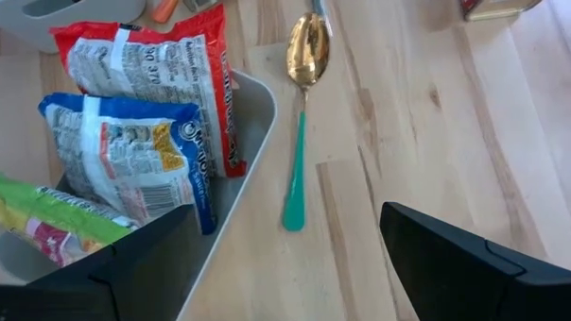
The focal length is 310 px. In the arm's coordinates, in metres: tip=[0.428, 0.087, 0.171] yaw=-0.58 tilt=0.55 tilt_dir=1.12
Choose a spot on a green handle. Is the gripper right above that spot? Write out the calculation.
Green handle: at (294, 203)
Going straight down, the gripper lands at: (294, 223)
Gap right in the image ≈ 0.000 m
Gap up in the image ≈ 0.018 m
Image right, in the arm's axes = (cos(yaw), sin(yaw)) = (cos(-0.58), sin(-0.58)) = (0.836, -0.548)
Image up, in the arm's axes = (-sin(yaw), cos(yaw)) = (0.548, 0.836)
Move = gap right · image right + gap up · image up = 0.000 · (0.836, -0.548) + 0.018 · (0.548, 0.836) = (0.010, 0.015) m
New position = tip + move = (0.428, 0.087) + (0.010, 0.015) = (0.438, 0.102) m
Distance to move = √(0.010² + 0.015²) = 0.018 m
Lined up (within 0.02 m)? 0.018 < 0.02, so yes
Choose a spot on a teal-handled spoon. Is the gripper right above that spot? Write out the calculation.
Teal-handled spoon: at (309, 37)
Going straight down, the gripper lands at: (294, 223)
Gap right in the image ≈ 0.017 m
Gap up in the image ≈ 0.166 m
Image right, in the arm's axes = (cos(yaw), sin(yaw)) = (cos(-0.58), sin(-0.58)) = (0.836, -0.548)
Image up, in the arm's axes = (-sin(yaw), cos(yaw)) = (0.548, 0.836)
Move = gap right · image right + gap up · image up = 0.017 · (0.836, -0.548) + 0.166 · (0.548, 0.836) = (0.105, 0.129) m
New position = tip + move = (0.428, 0.087) + (0.105, 0.129) = (0.533, 0.216) m
Distance to move = √(0.105² + 0.129²) = 0.166 m
Lined up (within 0.02 m)? 0.166 ≥ 0.02, so no
